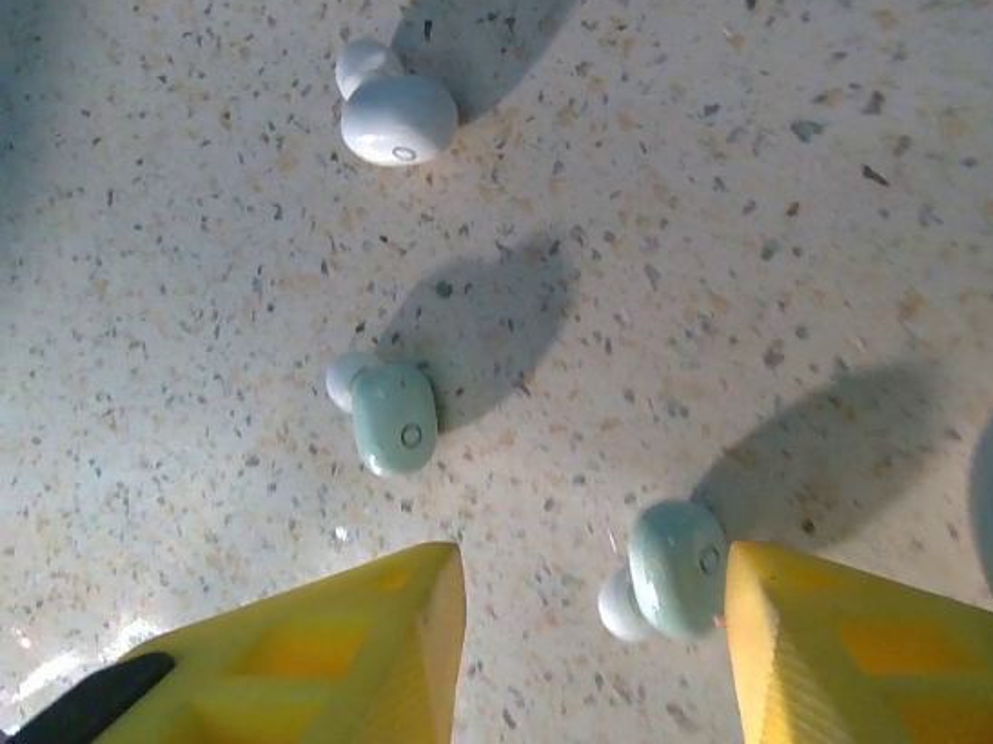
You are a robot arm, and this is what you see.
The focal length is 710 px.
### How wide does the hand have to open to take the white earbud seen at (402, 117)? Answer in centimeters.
1.7 cm

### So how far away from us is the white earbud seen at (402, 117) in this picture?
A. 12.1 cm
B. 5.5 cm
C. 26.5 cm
A

